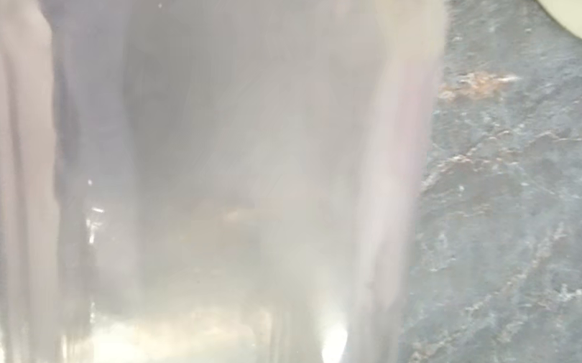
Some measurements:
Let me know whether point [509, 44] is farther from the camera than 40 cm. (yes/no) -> no
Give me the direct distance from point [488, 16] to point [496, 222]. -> 9.1 cm
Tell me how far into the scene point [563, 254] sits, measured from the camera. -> 29.8 cm
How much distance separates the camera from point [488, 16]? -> 23.7 cm
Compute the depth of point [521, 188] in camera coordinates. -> 26.9 cm
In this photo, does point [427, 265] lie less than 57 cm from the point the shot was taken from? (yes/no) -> yes
